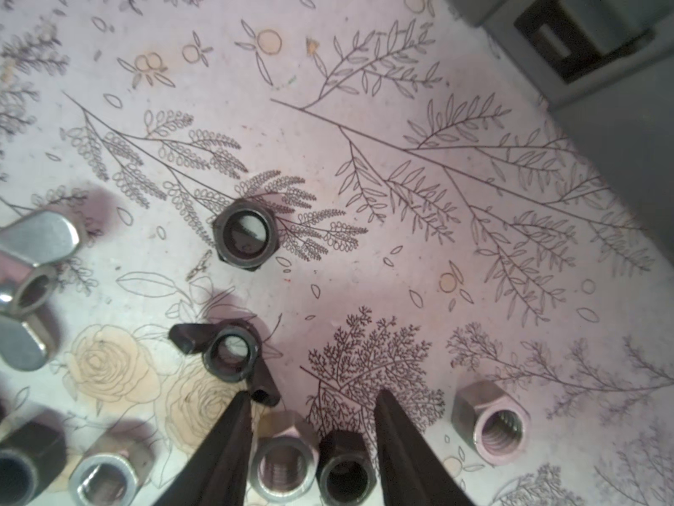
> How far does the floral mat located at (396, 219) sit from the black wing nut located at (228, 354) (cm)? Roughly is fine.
approx. 8 centimeters
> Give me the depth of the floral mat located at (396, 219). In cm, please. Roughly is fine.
approx. 11 centimeters
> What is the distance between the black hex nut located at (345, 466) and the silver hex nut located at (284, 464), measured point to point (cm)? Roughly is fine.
approx. 2 centimeters
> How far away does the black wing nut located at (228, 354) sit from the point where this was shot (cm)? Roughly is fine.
approx. 10 centimeters
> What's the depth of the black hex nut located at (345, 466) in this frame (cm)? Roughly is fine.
approx. 11 centimeters
